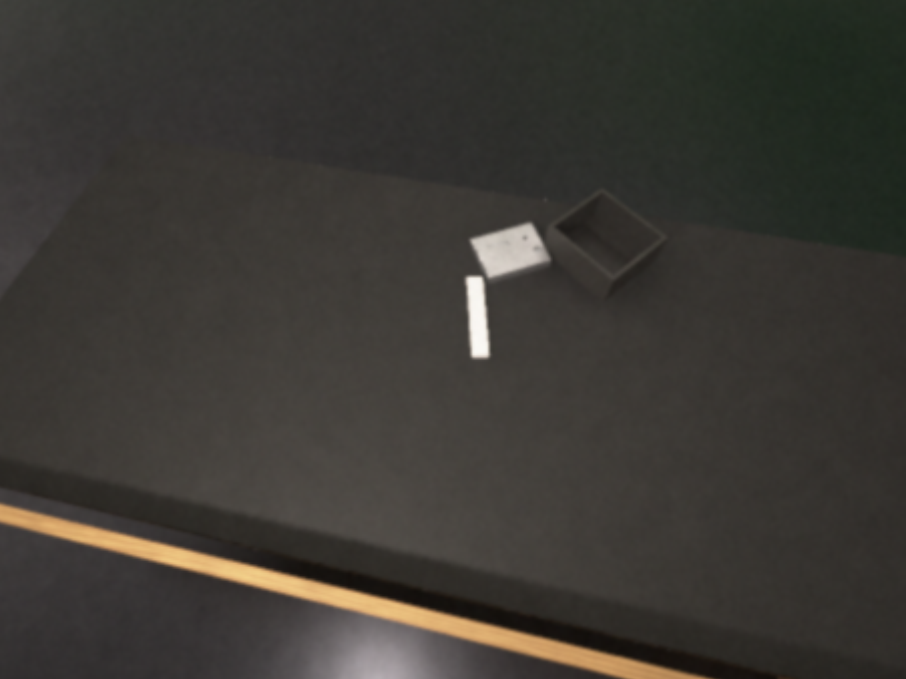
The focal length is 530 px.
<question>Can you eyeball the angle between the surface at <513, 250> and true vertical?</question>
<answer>about 88°</answer>
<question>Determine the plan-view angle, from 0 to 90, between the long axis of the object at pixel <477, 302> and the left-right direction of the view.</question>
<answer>about 88°</answer>
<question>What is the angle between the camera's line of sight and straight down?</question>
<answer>about 28°</answer>
